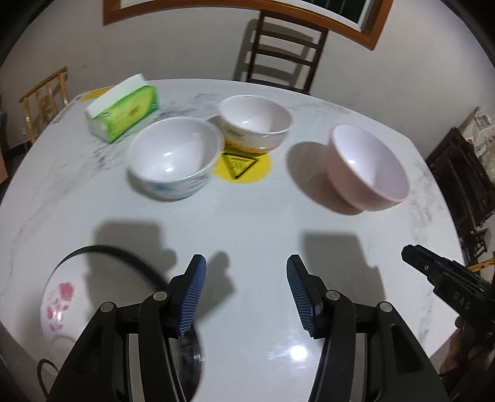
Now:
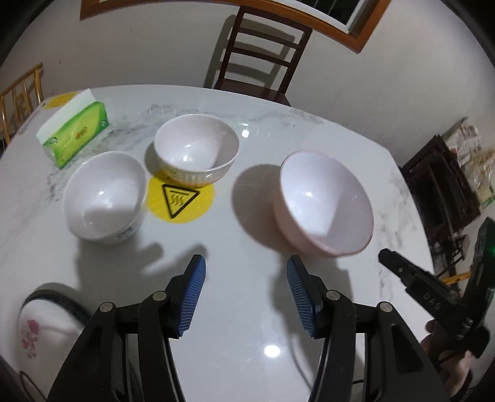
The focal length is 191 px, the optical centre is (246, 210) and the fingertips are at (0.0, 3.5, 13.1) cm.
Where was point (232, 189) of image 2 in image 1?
[286, 159]
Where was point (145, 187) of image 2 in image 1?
[219, 142]
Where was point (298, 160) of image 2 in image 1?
[343, 131]
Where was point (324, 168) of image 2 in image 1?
[362, 140]
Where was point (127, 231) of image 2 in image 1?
[201, 179]
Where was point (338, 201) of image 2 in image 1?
[376, 169]
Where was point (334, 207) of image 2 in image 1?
[373, 175]
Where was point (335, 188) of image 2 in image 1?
[373, 158]
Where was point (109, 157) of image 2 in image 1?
[178, 120]
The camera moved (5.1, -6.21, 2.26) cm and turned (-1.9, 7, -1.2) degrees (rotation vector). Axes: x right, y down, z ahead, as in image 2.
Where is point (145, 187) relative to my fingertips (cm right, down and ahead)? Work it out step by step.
Match in image 1: (219, 142)
Lens distortion: large, but it has little effect on this depth
Without the rotation = (219, 142) rotated by (1.9, -7, 1.2) degrees = (196, 132)
Parallax in y = 132 - 187 = -55 px
Pixels from centre = 132 - 210 = -78 px
Depth = (focal length · move down - pixels from centre · move ahead) / parallax = (191 · (-6.21) - (-78) · 2.26) / (-55) = (-1186.11 - (-176.28)) / (-55) = -1009.83 / (-55) = 18.4 cm
Right of the camera ≈ -10.9 cm
Down from the camera ≈ -2.4 cm
Offset = (right, down, depth) - fingertips = (-10.9, -2.4, 18.4) - (0.0, 3.5, 13.1) = (-10.9, -5.9, 5.3) cm
Would closing now pinch that exact spot? no
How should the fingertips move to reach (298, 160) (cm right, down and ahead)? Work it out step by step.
Match in image 1: (343, 131)
Lens distortion: too large to triangulate
Depth by eye ≈ 23.9 cm
Right of the camera ≈ 6.9 cm
Down from the camera ≈ -6.5 cm
Offset = (right, down, depth) - fingertips = (6.9, -6.5, 23.9) - (0.0, 3.5, 13.1) = (6.9, -10.0, 10.8) cm
Would closing now pinch that exact spot? no
